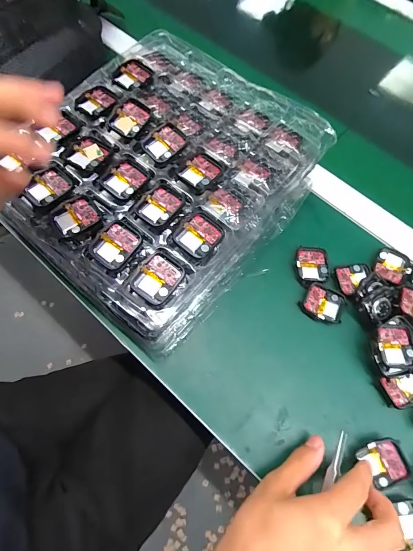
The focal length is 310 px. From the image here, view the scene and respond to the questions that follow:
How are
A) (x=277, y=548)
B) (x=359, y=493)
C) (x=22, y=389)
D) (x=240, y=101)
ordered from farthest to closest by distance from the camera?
1. (x=22, y=389)
2. (x=240, y=101)
3. (x=359, y=493)
4. (x=277, y=548)

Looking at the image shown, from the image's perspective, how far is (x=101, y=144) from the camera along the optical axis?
31.8 centimetres

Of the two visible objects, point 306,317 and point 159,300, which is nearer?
point 159,300

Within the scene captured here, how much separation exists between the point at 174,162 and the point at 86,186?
0.091m

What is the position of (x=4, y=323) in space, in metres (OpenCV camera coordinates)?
(-0.663, 0.157, 0.995)

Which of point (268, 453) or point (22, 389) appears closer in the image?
point (268, 453)

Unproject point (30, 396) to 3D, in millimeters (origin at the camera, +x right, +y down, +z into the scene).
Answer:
(-246, 168, 423)

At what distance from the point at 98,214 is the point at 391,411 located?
346mm

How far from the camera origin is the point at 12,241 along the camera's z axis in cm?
109.6

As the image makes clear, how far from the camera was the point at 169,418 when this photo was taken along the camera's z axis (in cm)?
41.5

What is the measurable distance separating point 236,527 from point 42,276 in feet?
3.771

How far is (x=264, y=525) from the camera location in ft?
0.746

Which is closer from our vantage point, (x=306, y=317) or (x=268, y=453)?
(x=268, y=453)

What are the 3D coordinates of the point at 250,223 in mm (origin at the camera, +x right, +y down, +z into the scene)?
(42, -50, 293)

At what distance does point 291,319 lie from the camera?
0.343 m

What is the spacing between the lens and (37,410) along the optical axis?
16.02 inches

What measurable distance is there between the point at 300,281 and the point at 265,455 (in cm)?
18.1

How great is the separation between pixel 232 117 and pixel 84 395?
0.407 m

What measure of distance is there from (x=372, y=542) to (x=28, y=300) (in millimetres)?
1077

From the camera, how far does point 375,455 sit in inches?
11.21

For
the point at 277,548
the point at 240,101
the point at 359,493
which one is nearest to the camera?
the point at 277,548

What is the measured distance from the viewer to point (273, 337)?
1.109ft

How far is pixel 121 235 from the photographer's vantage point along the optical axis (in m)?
0.281
